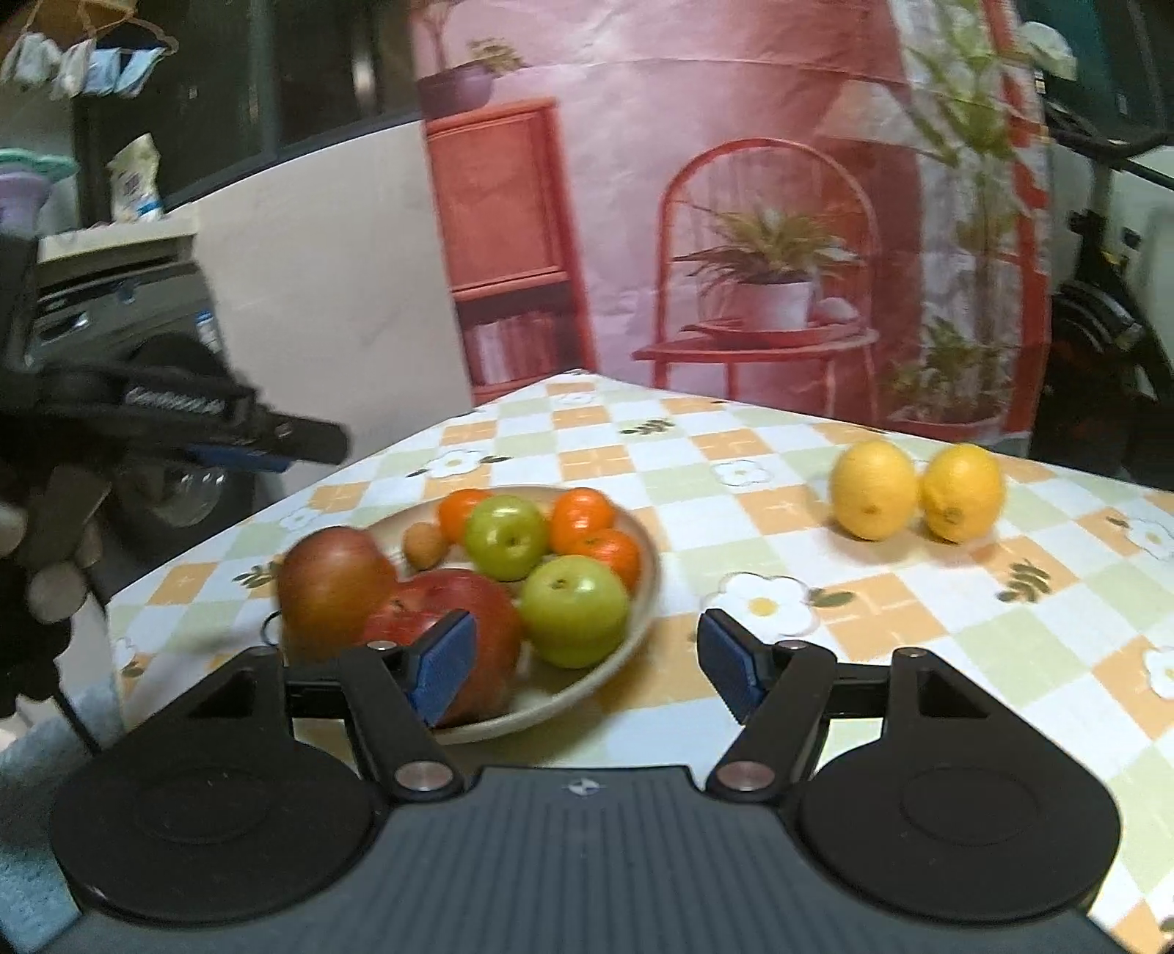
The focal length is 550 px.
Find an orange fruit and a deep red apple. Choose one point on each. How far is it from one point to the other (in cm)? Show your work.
Orange fruit: pixel (580, 511), depth ~ 28.3 cm
Deep red apple: pixel (430, 594), depth ~ 19.7 cm
Gap across the image ~ 6.2 cm
Depth gap = 28.3 - 19.7 = 8.6 cm
Total distance = sqrt(gap across the image**2 + depth gap**2) = sqrt(6.2**2 + 8.6**2) = 10.6 cm
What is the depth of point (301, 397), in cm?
117.1
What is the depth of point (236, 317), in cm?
106.3
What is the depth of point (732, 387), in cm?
92.1
